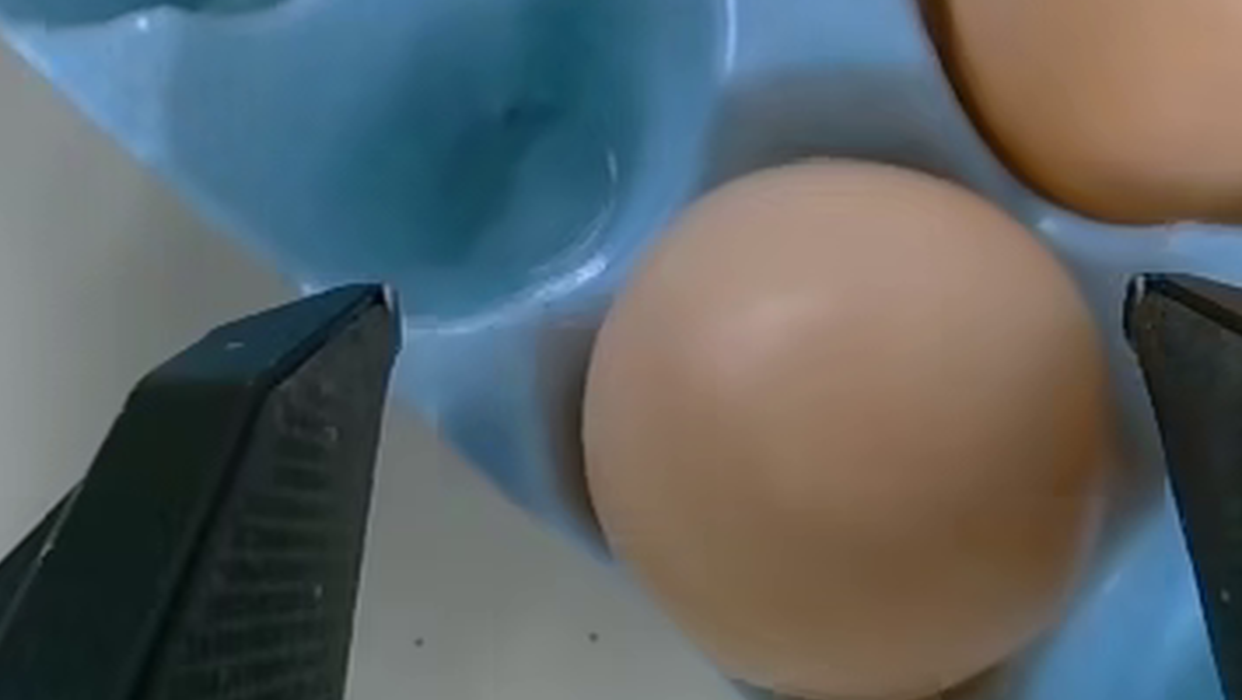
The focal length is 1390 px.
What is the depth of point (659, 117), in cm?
12.6
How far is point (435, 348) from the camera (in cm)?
10.3
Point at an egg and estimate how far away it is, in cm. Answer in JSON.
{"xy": [844, 390], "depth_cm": 8.8}
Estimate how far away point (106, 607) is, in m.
0.062
